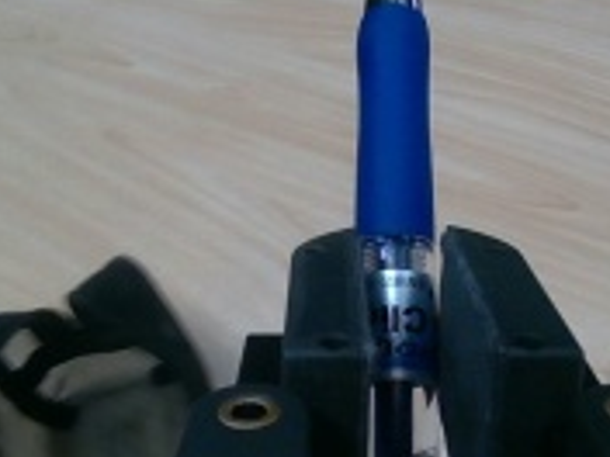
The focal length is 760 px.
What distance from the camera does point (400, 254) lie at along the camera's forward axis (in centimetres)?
10.7

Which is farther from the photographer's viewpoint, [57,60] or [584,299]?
[57,60]

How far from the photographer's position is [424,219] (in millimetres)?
112

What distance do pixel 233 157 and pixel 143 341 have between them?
0.176 metres

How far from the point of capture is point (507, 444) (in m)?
0.076

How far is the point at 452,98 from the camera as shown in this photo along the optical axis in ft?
1.279

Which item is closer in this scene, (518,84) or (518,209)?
(518,209)

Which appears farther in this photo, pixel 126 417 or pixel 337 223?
pixel 337 223

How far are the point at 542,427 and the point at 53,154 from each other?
14.81 inches

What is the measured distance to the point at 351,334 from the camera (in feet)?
0.262

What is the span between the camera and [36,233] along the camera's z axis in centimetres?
36.6

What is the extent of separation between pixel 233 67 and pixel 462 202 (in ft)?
0.572

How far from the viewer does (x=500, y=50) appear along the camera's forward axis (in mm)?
415

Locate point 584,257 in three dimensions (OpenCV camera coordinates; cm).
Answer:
(11.4, 1.2, 30.3)

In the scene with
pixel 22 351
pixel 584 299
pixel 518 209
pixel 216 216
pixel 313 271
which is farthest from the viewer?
pixel 216 216

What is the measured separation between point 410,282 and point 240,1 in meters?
0.426

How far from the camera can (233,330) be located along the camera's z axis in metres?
0.304

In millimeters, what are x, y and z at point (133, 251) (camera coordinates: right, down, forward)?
(-78, 11, 347)

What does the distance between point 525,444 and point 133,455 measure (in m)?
0.221

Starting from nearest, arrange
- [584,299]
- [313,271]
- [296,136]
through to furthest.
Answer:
[313,271] → [584,299] → [296,136]

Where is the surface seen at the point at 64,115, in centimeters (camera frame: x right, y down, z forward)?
(-13.6, -6.4, 43.4)

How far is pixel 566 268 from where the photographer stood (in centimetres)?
30.0

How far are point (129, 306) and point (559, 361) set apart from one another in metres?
0.180
